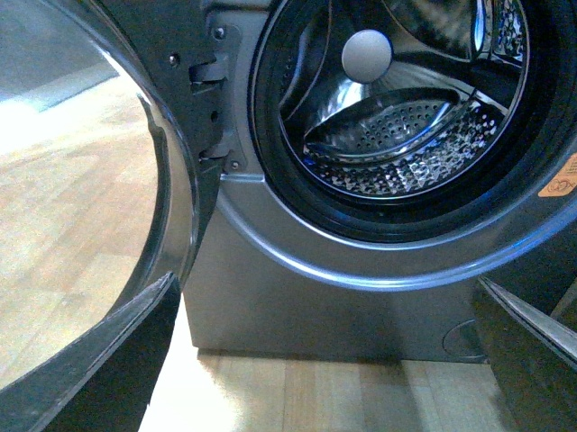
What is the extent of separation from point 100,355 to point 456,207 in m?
0.514

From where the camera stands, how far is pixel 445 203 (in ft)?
1.698

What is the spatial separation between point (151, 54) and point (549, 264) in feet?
1.863

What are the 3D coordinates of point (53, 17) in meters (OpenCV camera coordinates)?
(-0.123, -0.107, 0.186)

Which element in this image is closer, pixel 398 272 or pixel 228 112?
pixel 228 112

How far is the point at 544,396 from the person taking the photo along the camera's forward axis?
0.074m

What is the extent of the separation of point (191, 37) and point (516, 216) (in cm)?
44.4

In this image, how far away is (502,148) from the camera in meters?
0.474

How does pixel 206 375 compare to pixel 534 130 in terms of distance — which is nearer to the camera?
pixel 534 130

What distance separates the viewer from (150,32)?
267mm

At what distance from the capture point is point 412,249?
0.512 m

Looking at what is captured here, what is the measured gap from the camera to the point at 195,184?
0.932 ft

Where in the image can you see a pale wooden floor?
(73,226)

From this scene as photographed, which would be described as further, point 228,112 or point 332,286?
point 332,286

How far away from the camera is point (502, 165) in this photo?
470 mm

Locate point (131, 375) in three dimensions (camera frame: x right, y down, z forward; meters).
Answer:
(-0.033, 0.033, 0.076)

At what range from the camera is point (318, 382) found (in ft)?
2.088

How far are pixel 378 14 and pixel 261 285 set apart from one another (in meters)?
0.593
